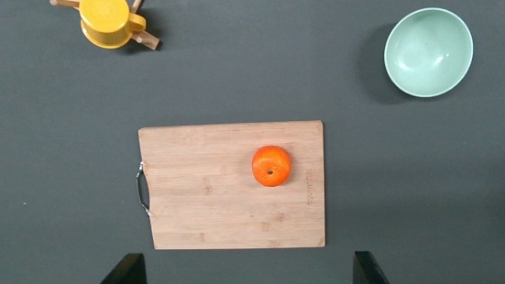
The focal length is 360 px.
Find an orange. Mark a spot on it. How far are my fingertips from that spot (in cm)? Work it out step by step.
Where the fingertips would meet: at (250, 275), depth ≈ 16.4 cm
Orange: at (271, 160), depth ≈ 58.0 cm
Ahead = object depth - fingertip depth = 58.0 - 16.4 = 41.6 cm
Right of the fingertips ≈ 0.8 cm
Down from the fingertips ≈ -3.0 cm
Straight-line distance = √(ahead² + right² + down²) = √(41.6² + 0.8² + (-3.0)²) = 41.7 cm
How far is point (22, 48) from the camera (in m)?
0.631
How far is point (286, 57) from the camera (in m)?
0.612
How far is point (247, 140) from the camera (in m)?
0.633
